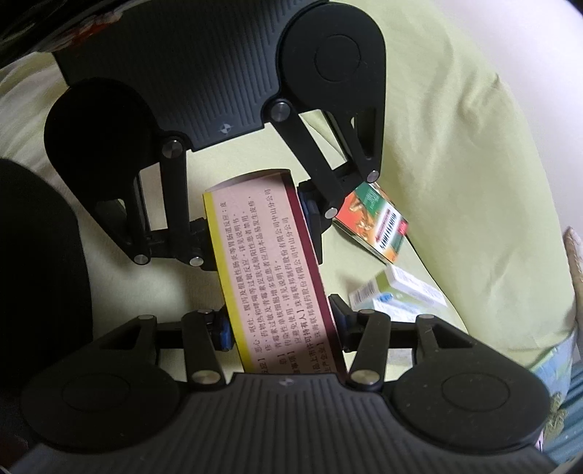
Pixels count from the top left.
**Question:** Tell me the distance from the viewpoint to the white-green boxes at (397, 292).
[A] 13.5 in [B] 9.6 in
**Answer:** B

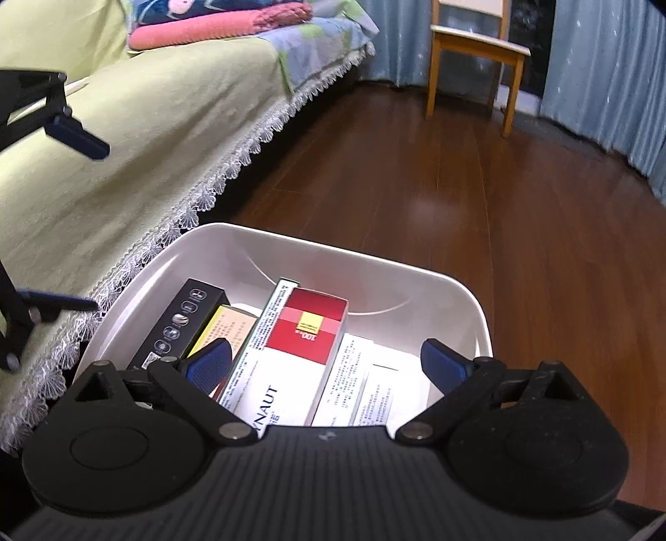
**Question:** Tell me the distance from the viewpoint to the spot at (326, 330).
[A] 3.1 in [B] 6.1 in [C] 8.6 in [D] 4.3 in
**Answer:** C

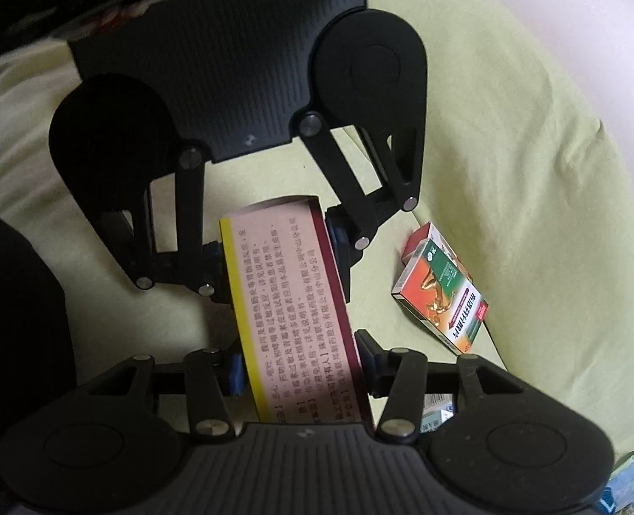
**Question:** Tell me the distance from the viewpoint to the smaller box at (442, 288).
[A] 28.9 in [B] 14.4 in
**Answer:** B

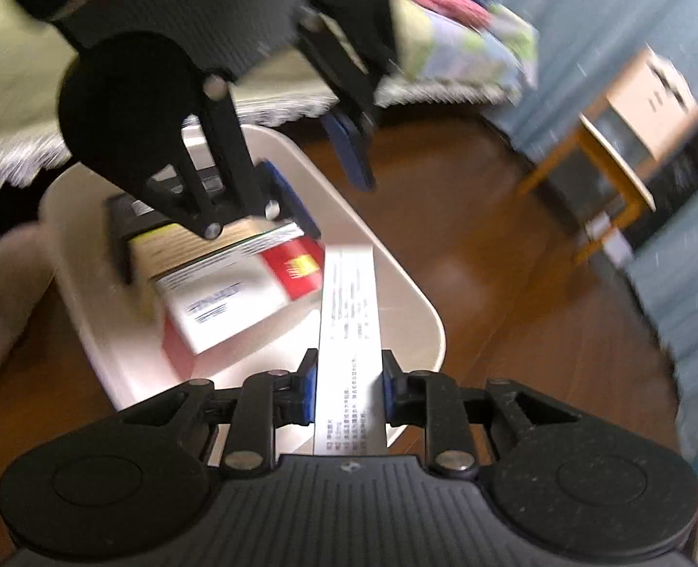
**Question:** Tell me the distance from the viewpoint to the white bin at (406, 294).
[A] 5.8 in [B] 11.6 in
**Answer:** B

